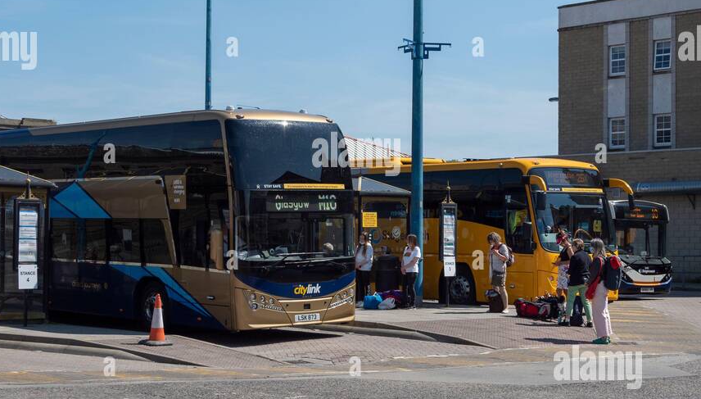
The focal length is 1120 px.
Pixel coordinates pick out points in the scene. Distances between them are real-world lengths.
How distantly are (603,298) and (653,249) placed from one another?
73.5 ft

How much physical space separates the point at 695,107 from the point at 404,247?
21.0 meters

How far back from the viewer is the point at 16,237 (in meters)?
19.3

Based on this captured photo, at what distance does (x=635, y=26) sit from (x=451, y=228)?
77.7 feet

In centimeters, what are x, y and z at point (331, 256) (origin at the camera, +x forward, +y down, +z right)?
(1843, 94, -32)

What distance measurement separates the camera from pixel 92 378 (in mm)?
13647

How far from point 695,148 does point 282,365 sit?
28473mm

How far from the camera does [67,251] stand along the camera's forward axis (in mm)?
20846

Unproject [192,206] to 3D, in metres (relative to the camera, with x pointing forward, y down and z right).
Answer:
(17.97, 0.12, -2.53)

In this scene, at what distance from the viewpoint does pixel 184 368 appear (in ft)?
49.3

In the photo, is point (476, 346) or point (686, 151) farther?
point (686, 151)

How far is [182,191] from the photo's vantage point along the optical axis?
18107 mm

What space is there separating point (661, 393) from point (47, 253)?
11903 mm

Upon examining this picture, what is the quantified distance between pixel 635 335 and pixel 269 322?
258 inches

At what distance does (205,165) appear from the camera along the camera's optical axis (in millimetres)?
17728

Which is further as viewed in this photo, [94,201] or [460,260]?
[460,260]

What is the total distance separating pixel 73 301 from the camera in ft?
68.2

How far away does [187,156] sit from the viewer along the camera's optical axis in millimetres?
18103

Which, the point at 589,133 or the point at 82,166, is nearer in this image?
the point at 82,166

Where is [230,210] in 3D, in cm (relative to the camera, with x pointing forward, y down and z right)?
(1721, 16, -184)

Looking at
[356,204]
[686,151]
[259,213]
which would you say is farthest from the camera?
[686,151]

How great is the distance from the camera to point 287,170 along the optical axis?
58.6 ft

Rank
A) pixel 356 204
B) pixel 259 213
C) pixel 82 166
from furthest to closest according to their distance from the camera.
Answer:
pixel 356 204, pixel 82 166, pixel 259 213
